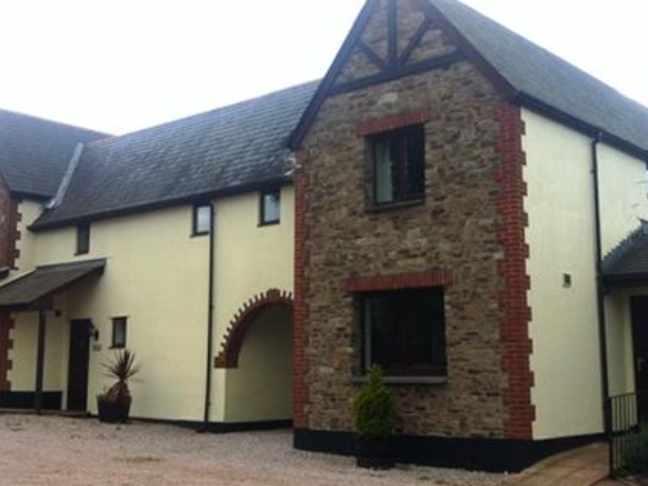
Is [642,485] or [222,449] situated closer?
[642,485]

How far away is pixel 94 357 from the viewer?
77.3ft

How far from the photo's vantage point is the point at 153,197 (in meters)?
22.6

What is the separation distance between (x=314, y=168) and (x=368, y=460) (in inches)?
230

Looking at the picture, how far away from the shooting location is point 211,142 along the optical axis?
76.5 feet

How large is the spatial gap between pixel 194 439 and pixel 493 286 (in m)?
7.83

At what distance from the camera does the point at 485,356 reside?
13.9 meters

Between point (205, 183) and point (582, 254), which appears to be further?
point (205, 183)

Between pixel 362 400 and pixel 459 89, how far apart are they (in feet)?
18.3

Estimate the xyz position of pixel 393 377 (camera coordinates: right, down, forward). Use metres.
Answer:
(1.21, 2.34, 15.02)

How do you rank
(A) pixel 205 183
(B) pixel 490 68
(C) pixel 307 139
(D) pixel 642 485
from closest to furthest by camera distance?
(D) pixel 642 485
(B) pixel 490 68
(C) pixel 307 139
(A) pixel 205 183

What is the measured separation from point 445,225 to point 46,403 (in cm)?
1457

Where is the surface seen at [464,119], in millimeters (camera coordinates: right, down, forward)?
(2406, -2129, 14753)

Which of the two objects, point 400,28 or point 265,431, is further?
point 265,431

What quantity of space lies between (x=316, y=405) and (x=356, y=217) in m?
3.60

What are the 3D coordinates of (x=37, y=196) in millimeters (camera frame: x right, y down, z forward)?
(-8699, -1428, 26257)

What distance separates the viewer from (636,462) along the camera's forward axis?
12.5m

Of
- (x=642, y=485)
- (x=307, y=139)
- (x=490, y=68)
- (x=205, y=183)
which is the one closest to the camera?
(x=642, y=485)

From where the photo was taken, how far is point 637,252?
16.4 m

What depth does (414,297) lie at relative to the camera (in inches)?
598

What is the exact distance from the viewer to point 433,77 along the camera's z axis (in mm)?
15285

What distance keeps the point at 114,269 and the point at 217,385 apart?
17.2ft

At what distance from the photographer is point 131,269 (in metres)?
22.8
